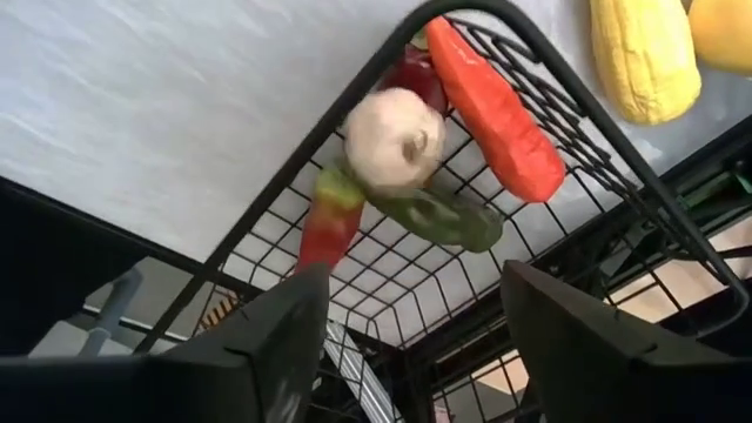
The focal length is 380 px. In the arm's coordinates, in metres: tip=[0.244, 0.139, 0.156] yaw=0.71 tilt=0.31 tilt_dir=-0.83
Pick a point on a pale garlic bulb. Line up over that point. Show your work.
Pale garlic bulb: pixel (394, 139)
Where the gripper would land: (400, 126)
Gap right in the picture ~ -0.003 m
Gap up in the picture ~ -0.007 m
Picture right, in the arm's axes = (cos(yaw), sin(yaw)) = (cos(0.71), sin(0.71)) = (0.758, 0.652)
Picture up, in the arm's axes = (-sin(yaw), cos(yaw)) = (-0.652, 0.758)
Move = gap right * picture right + gap up * picture up = -0.003 * (0.758, 0.652) + (-0.007) * (-0.652, 0.758) = (0.002, -0.007) m
Target = tip + move = (0.244, 0.139) + (0.002, -0.007) = (0.246, 0.132) m
Distance to move = sqrt(0.002**2 + (-0.007)**2) = 0.007 m
Lined up before moving (within 0.02 m)? 0.007 < 0.02, so yes
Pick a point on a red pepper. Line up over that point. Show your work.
Red pepper: pixel (320, 229)
Where the gripper would land: (400, 126)
Gap right in the picture ~ -0.052 m
Gap up in the picture ~ -0.093 m
Picture right, in the arm's axes = (cos(yaw), sin(yaw)) = (cos(0.71), sin(0.71)) = (0.758, 0.652)
Picture up, in the arm's axes = (-sin(yaw), cos(yaw)) = (-0.652, 0.758)
Move = gap right * picture right + gap up * picture up = -0.052 * (0.758, 0.652) + (-0.093) * (-0.652, 0.758) = (0.021, -0.104) m
Target = tip + move = (0.244, 0.139) + (0.021, -0.104) = (0.265, 0.035) m
Distance to move = sqrt(0.021**2 + (-0.104)**2) = 0.106 m
Lined up before moving (within 0.02 m)? 0.106 >= 0.02, so no
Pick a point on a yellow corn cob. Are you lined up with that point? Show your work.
Yellow corn cob: pixel (643, 59)
Where the gripper would land: (400, 126)
Gap right in the picture ~ 0.129 m
Gap up in the picture ~ 0.022 m
Picture right, in the arm's axes = (cos(yaw), sin(yaw)) = (cos(0.71), sin(0.71)) = (0.758, 0.652)
Picture up, in the arm's axes = (-sin(yaw), cos(yaw)) = (-0.652, 0.758)
Move = gap right * picture right + gap up * picture up = 0.129 * (0.758, 0.652) + 0.022 * (-0.652, 0.758) = (0.083, 0.101) m
Target = tip + move = (0.244, 0.139) + (0.083, 0.101) = (0.327, 0.240) m
Distance to move = sqrt(0.083**2 + 0.101**2) = 0.131 m
Lined up (within 0.02 m)? 0.131 >= 0.02, so no
